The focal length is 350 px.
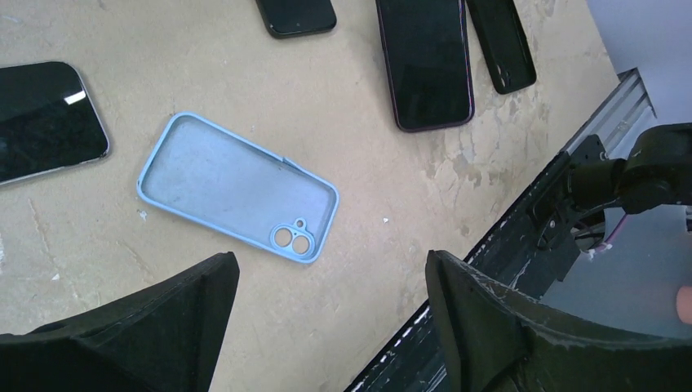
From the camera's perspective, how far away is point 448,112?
1.164ft

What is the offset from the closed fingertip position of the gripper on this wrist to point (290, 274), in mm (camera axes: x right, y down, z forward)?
(-44, 40, 154)

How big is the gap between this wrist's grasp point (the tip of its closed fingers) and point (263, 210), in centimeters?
15.9

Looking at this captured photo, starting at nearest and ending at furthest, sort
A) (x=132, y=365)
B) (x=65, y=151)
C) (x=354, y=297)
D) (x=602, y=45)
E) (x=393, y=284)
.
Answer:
(x=132, y=365) → (x=65, y=151) → (x=354, y=297) → (x=393, y=284) → (x=602, y=45)

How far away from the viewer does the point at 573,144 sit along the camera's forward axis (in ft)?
1.668

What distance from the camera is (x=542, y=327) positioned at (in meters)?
0.069

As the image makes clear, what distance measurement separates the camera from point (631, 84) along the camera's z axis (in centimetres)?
59.6

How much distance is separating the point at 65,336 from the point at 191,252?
21.9cm

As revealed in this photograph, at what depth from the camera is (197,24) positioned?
28.3 centimetres

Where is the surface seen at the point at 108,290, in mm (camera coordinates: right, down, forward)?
(-169, 63, 241)

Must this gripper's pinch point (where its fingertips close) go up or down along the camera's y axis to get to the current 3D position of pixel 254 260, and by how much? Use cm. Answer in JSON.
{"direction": "down", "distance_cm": 2.6}

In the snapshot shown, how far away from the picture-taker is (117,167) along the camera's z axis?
0.250 meters

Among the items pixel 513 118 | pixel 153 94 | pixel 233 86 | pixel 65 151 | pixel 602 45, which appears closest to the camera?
pixel 65 151

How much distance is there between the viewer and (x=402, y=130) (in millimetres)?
364

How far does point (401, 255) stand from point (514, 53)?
1.026ft

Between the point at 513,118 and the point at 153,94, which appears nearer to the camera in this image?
the point at 153,94

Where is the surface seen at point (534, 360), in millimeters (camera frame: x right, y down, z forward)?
(35, 30, 65)

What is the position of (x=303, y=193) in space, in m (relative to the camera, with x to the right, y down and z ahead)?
(-0.042, -0.006, 0.310)

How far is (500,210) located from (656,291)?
374mm

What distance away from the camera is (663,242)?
595 millimetres

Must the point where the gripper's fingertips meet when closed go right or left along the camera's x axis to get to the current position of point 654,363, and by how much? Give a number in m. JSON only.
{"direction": "right", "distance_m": 0.046}

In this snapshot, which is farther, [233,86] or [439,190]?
[439,190]

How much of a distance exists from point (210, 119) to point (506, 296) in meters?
0.261

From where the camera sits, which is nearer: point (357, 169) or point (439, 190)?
point (357, 169)

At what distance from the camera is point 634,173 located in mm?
379

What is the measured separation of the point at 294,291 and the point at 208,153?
135 millimetres

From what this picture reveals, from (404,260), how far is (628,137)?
48.8cm
